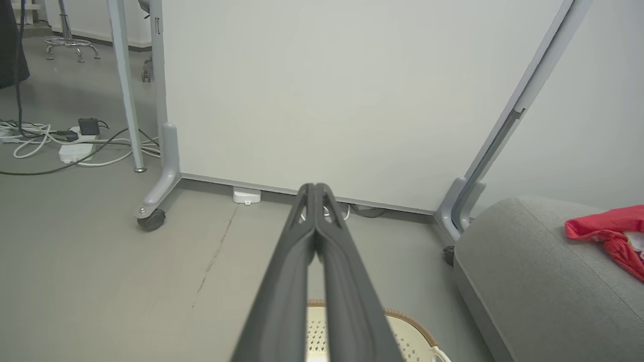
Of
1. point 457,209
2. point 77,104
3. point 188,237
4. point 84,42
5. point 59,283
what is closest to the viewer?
point 59,283

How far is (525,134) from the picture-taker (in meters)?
0.77

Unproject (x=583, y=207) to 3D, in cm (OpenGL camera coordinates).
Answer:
(61.6, -8.1, -55.5)

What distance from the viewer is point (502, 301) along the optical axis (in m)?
0.50

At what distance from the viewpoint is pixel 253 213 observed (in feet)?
2.69

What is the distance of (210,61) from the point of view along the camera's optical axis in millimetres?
626

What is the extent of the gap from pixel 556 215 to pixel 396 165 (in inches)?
16.30

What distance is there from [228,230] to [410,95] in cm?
65.9

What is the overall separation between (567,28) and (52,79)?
252.2 centimetres

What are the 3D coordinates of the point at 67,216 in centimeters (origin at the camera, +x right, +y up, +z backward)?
(-69.8, -11.8, -64.0)

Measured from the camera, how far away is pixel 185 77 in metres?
0.64

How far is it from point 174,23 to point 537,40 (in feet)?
3.05

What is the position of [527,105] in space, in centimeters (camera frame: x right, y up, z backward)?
(61.6, 20.5, -72.1)

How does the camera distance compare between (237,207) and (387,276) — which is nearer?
(387,276)

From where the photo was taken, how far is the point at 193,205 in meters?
0.79

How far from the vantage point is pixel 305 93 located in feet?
2.22

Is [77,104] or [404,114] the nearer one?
[404,114]

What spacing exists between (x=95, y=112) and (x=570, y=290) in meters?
1.84

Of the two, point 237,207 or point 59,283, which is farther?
point 237,207

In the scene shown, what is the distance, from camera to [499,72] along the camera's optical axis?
0.67 meters

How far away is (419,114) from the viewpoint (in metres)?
0.72

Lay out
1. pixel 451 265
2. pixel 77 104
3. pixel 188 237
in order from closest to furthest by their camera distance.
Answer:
pixel 188 237
pixel 451 265
pixel 77 104

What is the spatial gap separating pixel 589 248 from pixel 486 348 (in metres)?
0.35
